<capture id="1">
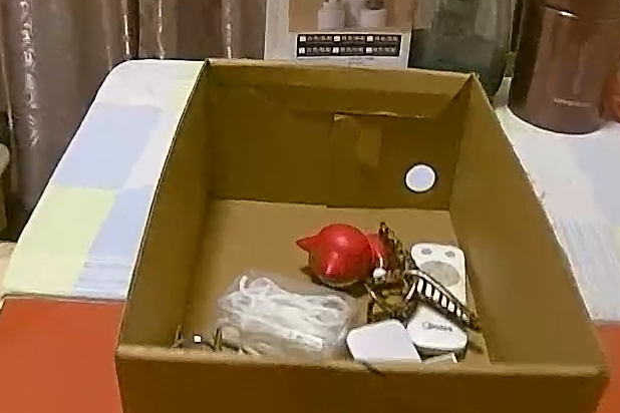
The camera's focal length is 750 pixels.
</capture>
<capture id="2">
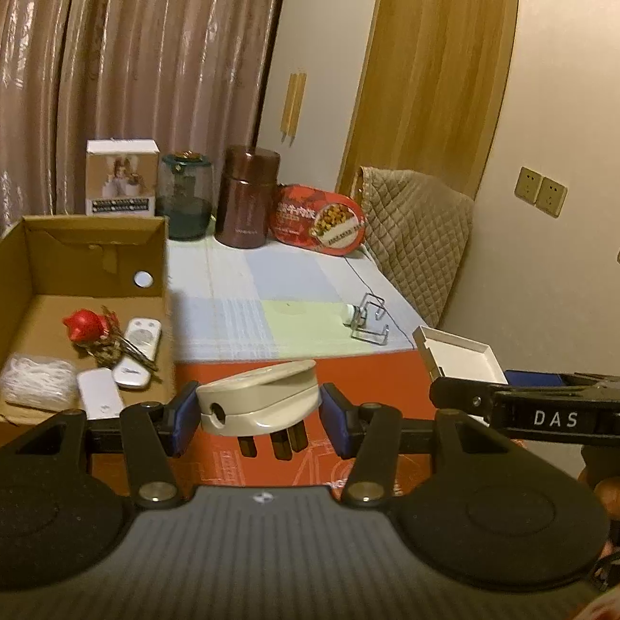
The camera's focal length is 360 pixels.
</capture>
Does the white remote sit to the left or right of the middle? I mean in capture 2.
left
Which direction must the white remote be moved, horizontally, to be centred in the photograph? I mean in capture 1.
left
